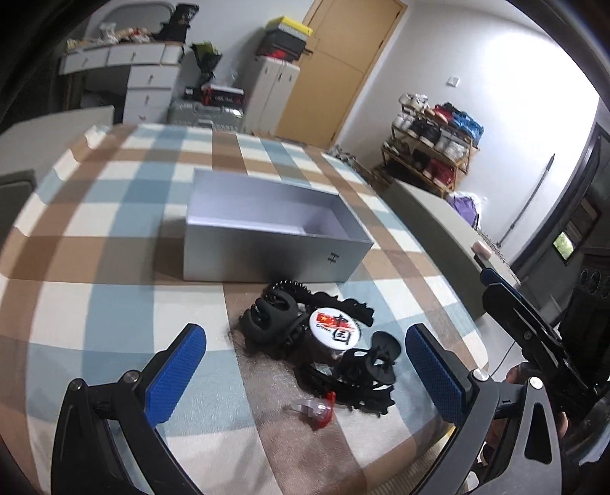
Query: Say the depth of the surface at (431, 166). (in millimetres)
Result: ~1330 mm
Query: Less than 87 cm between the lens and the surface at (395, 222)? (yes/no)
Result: yes
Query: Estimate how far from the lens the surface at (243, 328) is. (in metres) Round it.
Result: ~0.18 m
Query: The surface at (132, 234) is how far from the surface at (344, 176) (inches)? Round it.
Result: ~20 in
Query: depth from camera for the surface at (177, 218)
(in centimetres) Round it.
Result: ~24 cm
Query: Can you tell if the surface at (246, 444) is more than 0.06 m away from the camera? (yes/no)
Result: yes
